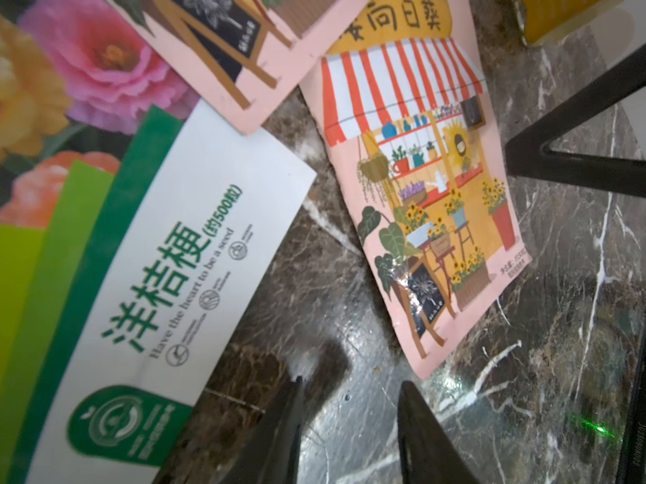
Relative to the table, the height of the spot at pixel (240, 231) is 0.0 cm.
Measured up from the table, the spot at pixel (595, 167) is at 5.1 cm.
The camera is 9.8 cm above the table.
